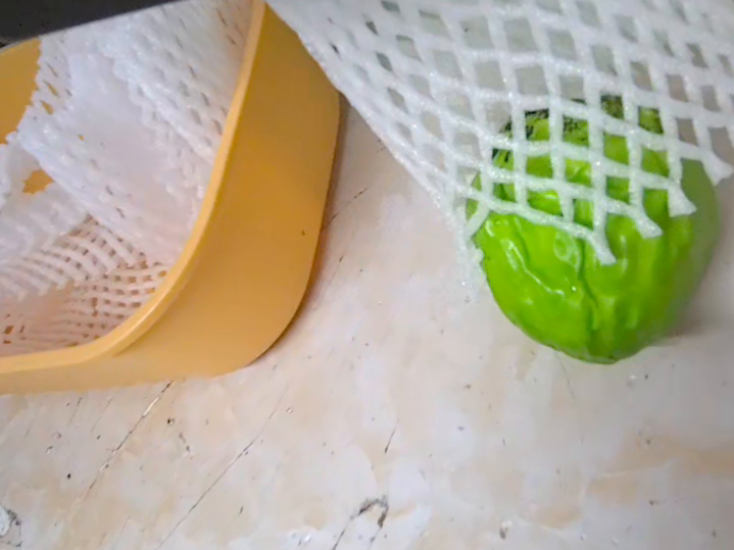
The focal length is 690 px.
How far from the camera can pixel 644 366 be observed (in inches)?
7.71

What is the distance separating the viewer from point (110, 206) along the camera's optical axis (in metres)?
0.267

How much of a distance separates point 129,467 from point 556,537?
7.62 inches

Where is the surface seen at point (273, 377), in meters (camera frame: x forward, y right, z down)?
(0.288, -0.033, 0.036)

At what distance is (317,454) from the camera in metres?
0.261

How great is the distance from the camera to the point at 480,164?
16.0cm

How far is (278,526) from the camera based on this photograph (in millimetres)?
261

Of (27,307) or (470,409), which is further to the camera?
(27,307)

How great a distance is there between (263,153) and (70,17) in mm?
148

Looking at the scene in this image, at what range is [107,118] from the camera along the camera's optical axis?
25.2 cm

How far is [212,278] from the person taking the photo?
9.66 inches

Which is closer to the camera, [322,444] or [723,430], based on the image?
[723,430]

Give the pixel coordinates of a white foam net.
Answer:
[542, 37]

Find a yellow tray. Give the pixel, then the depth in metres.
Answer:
(268, 245), 0.263 metres

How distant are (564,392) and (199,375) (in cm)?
14.4

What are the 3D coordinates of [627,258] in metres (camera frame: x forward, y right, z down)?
(0.159, 0.064, -0.004)

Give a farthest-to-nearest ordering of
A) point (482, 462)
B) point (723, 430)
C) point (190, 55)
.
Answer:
point (190, 55) → point (482, 462) → point (723, 430)

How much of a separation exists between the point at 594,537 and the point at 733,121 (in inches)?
4.44

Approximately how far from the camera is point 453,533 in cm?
21.7
